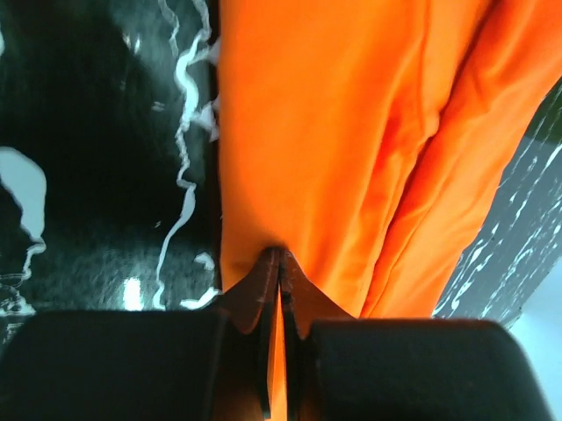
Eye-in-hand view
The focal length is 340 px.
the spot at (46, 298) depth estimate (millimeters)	105
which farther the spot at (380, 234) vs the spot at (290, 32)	spot at (380, 234)
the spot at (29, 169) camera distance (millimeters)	84
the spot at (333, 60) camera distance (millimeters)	117
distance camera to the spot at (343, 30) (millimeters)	112
